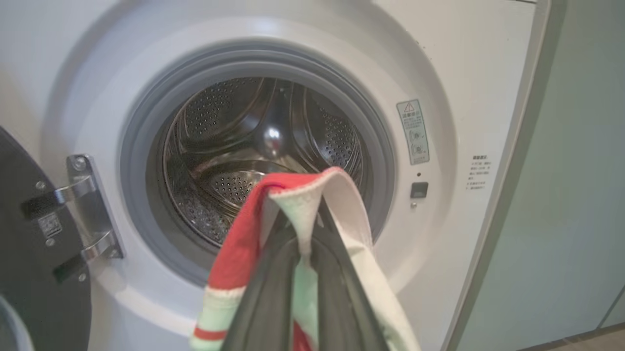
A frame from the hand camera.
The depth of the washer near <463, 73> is twenty-five centimetres.
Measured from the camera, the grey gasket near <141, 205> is twenty-nine centimetres away.
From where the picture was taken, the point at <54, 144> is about twenty-five centimetres away.
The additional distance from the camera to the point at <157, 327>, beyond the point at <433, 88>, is eight centimetres.
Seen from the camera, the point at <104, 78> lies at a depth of twenty-four centimetres.
